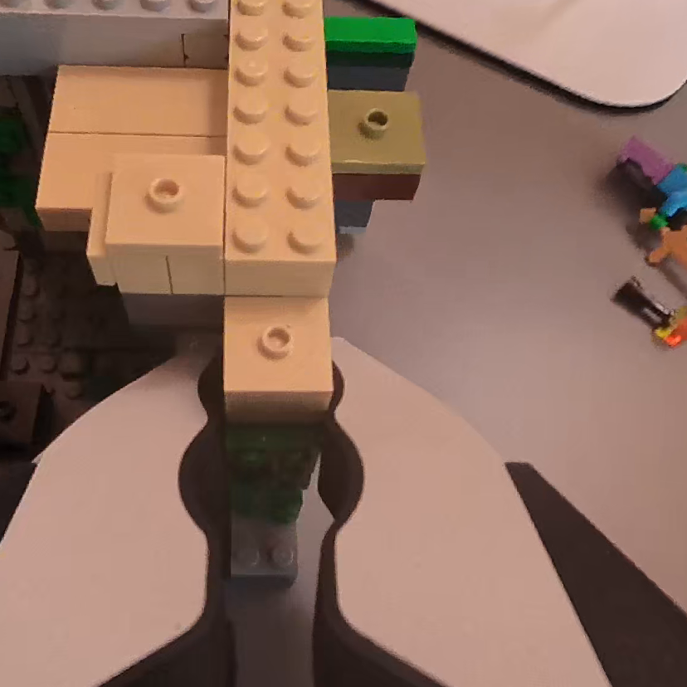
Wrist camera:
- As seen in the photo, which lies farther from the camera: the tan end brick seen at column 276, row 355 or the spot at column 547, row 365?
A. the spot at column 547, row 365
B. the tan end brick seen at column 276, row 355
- A. the spot at column 547, row 365
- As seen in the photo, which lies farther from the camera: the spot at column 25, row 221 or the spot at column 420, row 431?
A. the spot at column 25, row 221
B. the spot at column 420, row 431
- A. the spot at column 25, row 221
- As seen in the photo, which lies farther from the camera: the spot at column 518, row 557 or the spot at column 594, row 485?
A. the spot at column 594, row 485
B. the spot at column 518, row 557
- A. the spot at column 594, row 485
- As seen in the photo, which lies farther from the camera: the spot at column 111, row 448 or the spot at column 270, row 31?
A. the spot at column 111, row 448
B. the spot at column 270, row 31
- B. the spot at column 270, row 31
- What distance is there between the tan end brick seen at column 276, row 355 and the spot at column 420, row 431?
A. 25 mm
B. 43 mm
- A. 25 mm
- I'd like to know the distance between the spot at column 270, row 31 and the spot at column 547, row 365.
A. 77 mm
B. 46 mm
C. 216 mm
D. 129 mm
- D. 129 mm
